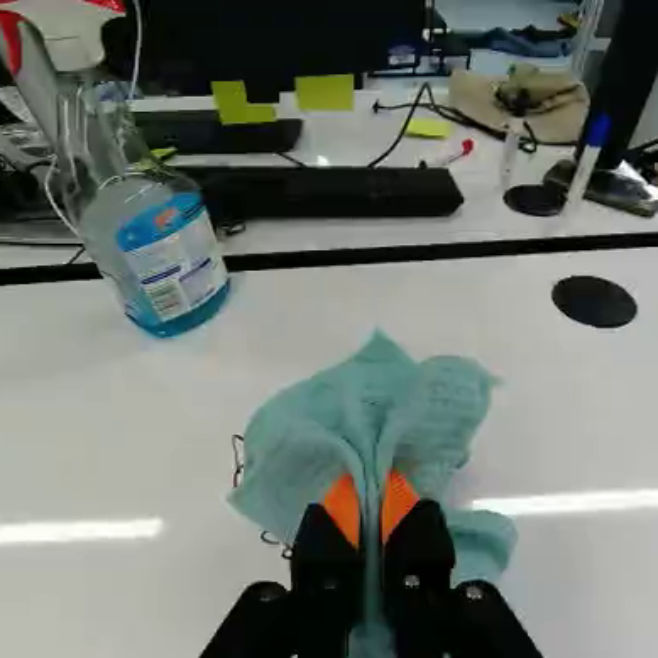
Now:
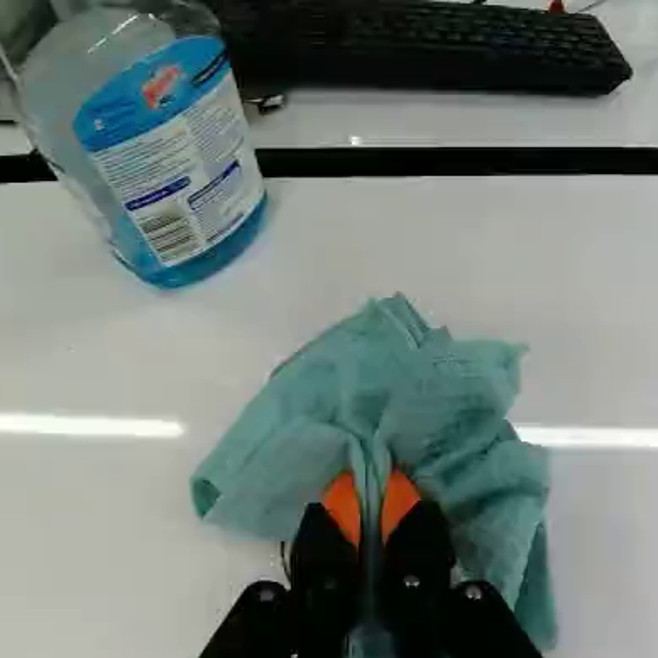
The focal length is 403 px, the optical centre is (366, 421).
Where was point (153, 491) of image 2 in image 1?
[149, 451]
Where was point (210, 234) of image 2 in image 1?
[192, 300]
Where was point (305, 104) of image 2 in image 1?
[256, 229]
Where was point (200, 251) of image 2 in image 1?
[186, 311]
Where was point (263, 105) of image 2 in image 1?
[229, 231]
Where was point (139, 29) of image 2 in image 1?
[154, 190]
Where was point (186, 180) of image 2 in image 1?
[178, 267]
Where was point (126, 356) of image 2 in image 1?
[132, 376]
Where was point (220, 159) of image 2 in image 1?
[199, 257]
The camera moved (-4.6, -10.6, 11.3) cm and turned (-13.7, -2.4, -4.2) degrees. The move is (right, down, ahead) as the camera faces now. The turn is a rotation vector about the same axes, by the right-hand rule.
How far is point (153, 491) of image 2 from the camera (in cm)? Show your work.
In image 1: (149, 451)
Lens distortion: small
Corrected for the turn = (149, 451) rotated by (13.7, 2.4, 4.2) degrees = (169, 339)
Shift in y = 339 - 491 = -152 px
Pixels from centre = 339 - 421 = -82 px
Depth = (focal length × move down - pixels from centre × move ahead) / shift = (403 × (-10.6) - (-82) × 11.3) / (-152) = (-4271.8 - (-926.6)) / (-152) = -3345.2 / (-152) = 22.0 cm
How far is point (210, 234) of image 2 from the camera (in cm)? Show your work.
In image 1: (192, 300)
Lens distortion: small
Corrected for the turn = (192, 300) rotated by (13.7, 2.4, 4.2) degrees = (207, 174)
Shift in y = 174 - 234 = -60 px
Pixels from centre = 174 - 421 = -247 px
Depth = (focal length × move down - pixels from centre × move ahead) / shift = (403 × (-10.6) - (-247) × 11.3) / (-60) = (-4271.8 - (-2791.1)) / (-60) = -1480.7 / (-60) = 24.7 cm
